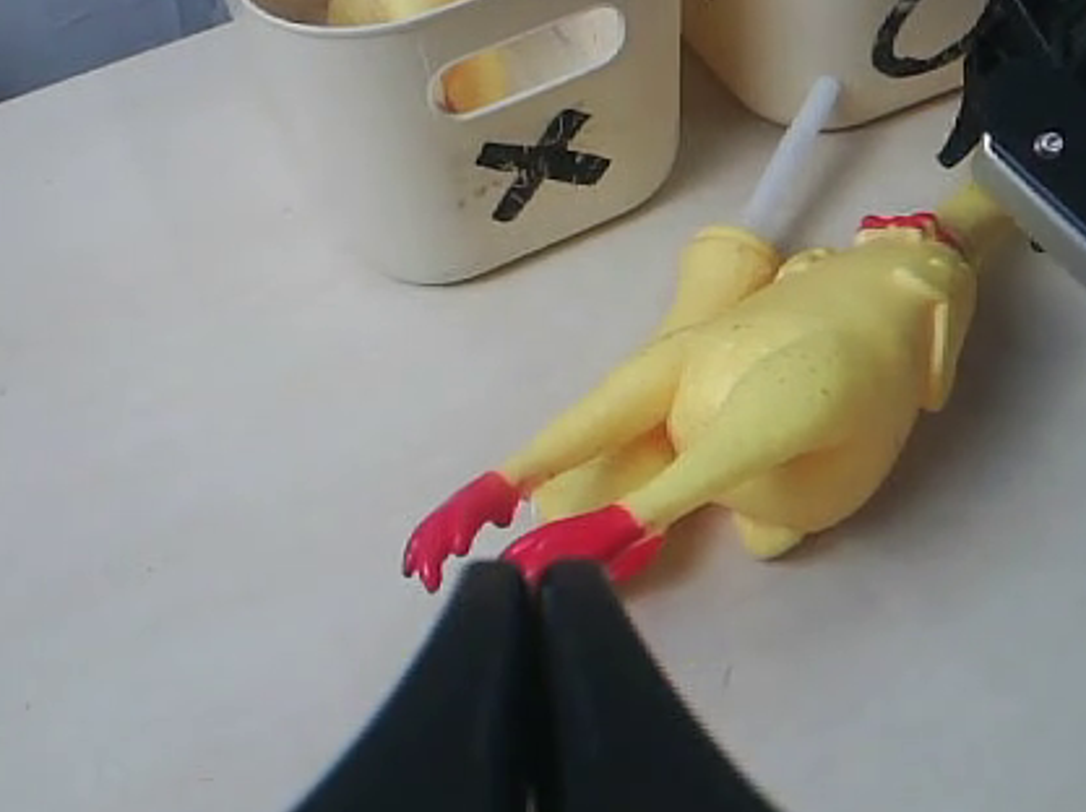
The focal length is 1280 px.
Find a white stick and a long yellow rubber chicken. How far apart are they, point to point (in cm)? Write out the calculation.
White stick: pixel (772, 212), depth: about 52.3 cm
Long yellow rubber chicken: pixel (782, 381), depth: about 38.9 cm
Gap in the image plane: about 6.6 cm
Depth gap = 52.3 - 38.9 = 13.4 cm
Straight-line distance = sqrt(gap in the image plane^2 + depth gap^2) = sqrt(6.6^2 + 13.4^2) = 14.9 cm
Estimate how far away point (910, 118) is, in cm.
58.7
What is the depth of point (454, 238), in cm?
52.5
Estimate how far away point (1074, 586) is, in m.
0.423
